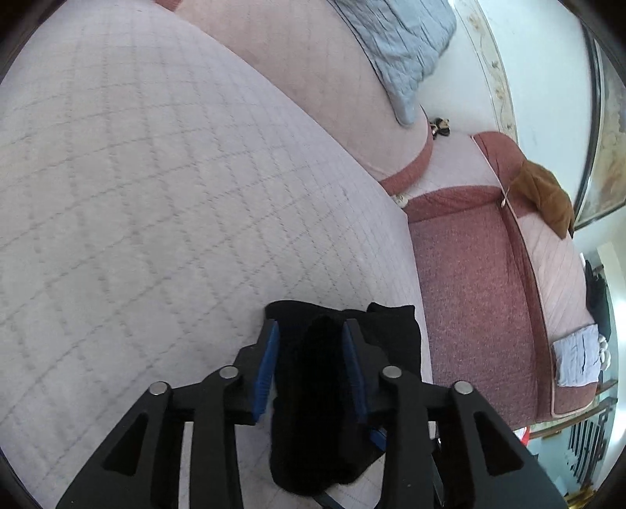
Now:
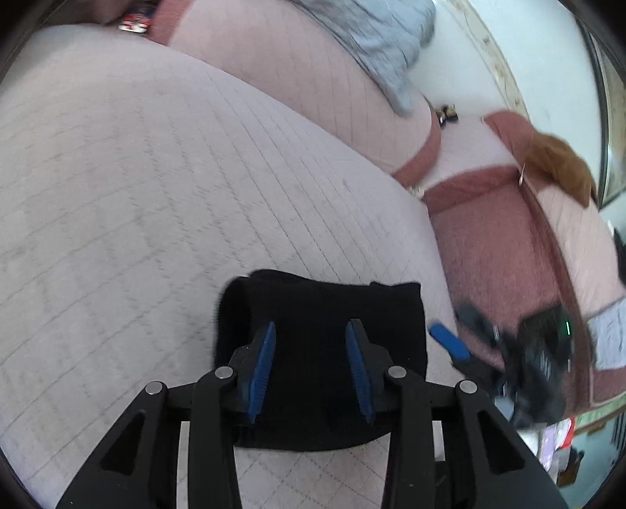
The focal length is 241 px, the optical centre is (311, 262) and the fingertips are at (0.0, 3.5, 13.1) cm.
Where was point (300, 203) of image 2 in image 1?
[307, 214]
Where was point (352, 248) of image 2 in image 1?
[351, 264]
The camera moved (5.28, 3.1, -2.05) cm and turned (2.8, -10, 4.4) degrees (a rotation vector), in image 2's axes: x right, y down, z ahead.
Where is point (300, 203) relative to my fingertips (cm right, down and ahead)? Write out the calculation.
In image 1: (307, 214)
Lens distortion: small
Corrected for the turn = (307, 214) rotated by (-2.8, 10, -4.4) degrees = (346, 225)
Shift in x = 346 - 300 = 46 px
Pixels from centre = 346 - 311 = 35 px
Depth = (focal length · move right - pixels from centre · move ahead) / shift = (241 · 5.28 - 35 · (-2.05)) / 46 = (1272.48 - (-71.75)) / 46 = 1344.23 / 46 = 29.2 cm
Right of the camera ≈ -1.3 cm
Down from the camera ≈ -7.3 cm
Offset = (right, down, depth) - fingertips = (-1.3, -7.3, 29.2) - (0.0, 3.5, 13.1) = (-1.3, -10.8, 16.1) cm
Between the fingers? no
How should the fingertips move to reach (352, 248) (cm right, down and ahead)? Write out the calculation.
In image 1: (351, 264)
Lens distortion: small
Corrected for the turn = (351, 264) rotated by (-2.8, 10, -4.4) degrees = (397, 271)
Shift in x = 397 - 352 = 45 px
Pixels from centre = 397 - 311 = 86 px
Depth = (focal length · move right - pixels from centre · move ahead) / shift = (241 · 5.28 - 86 · (-2.05)) / 45 = (1272.48 - (-176.3)) / 45 = 1448.78 / 45 = 32.2 cm
Right of the camera = (x - centre x) · depth / focal length = (352 - 311) · 32.2 / 241 = 5.5 cm
Down from the camera = (y - centre y) · depth / focal length = (248 - 262) · 32.2 / 241 = -1.9 cm
Offset = (right, down, depth) - fingertips = (5.5, -1.9, 32.2) - (0.0, 3.5, 13.1) = (5.5, -5.4, 19.1) cm
Between the fingers? no
